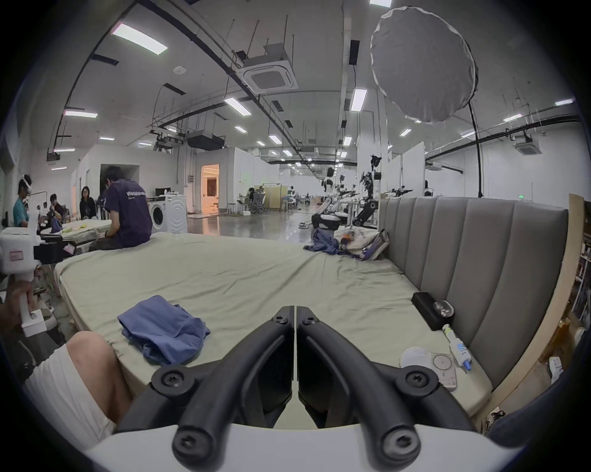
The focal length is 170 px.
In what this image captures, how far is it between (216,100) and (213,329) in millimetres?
6464

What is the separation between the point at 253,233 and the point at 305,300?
3606 millimetres

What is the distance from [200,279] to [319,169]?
7.766 m

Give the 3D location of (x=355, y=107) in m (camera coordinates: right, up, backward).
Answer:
(1.652, 3.543, -3.760)

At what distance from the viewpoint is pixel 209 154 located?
22.771 feet

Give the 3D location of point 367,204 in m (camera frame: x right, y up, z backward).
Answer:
(1.129, 0.498, -2.558)

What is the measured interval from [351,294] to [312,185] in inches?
294.90

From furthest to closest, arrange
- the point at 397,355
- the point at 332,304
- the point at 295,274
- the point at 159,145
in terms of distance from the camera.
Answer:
the point at 159,145 > the point at 295,274 > the point at 332,304 > the point at 397,355

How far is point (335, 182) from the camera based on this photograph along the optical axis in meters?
4.516

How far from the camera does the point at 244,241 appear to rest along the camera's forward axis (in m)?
1.204

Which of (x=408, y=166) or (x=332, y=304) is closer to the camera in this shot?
(x=332, y=304)

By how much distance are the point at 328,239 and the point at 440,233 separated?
71.4 centimetres

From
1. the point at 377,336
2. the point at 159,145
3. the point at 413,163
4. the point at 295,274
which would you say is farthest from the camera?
the point at 159,145

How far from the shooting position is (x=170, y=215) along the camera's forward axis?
2680 millimetres

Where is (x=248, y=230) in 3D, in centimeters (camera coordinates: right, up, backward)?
(-117.3, 16.2, -432.7)

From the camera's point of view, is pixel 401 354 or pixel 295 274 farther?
pixel 295 274

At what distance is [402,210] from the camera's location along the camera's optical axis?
0.737 meters

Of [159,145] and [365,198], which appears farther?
[159,145]

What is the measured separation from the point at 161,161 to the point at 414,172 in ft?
29.030

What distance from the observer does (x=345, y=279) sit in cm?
65.9

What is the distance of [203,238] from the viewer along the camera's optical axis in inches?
47.70

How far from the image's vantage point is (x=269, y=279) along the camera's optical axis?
0.647m

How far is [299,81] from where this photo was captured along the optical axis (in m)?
4.622
